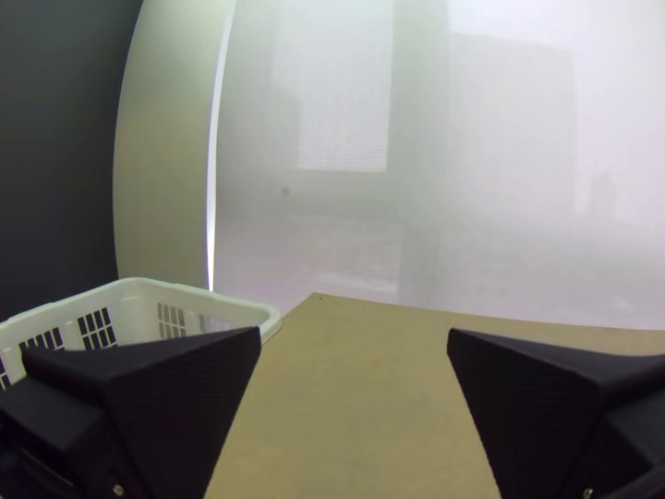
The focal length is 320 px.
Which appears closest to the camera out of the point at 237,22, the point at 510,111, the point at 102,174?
the point at 510,111

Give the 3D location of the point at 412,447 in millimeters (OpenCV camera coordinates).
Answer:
(61, 156, 210)

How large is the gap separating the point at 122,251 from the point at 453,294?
3.769ft

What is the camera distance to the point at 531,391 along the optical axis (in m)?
0.06

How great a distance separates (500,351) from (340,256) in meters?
0.65

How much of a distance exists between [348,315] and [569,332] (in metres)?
0.34

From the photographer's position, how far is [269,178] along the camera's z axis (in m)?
0.74

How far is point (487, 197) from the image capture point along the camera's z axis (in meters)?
0.59

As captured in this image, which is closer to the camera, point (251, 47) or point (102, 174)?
point (251, 47)

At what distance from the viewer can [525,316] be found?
0.60 metres

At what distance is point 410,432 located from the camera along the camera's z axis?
228 millimetres

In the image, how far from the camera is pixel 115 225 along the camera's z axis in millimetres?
1032

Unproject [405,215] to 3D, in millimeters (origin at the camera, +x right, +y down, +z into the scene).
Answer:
(152, -71, 657)

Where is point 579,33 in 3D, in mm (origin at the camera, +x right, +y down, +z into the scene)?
(542, -495, 422)

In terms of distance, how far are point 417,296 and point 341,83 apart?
19.81 inches

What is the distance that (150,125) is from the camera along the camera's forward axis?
2.844 feet

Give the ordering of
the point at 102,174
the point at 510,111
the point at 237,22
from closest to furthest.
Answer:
the point at 510,111 < the point at 237,22 < the point at 102,174

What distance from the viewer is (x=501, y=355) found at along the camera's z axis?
7.1 centimetres

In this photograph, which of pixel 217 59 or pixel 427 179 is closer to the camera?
pixel 427 179

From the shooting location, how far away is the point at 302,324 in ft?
1.34

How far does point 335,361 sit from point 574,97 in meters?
0.69

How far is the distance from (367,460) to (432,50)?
2.329 feet

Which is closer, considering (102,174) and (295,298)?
(295,298)
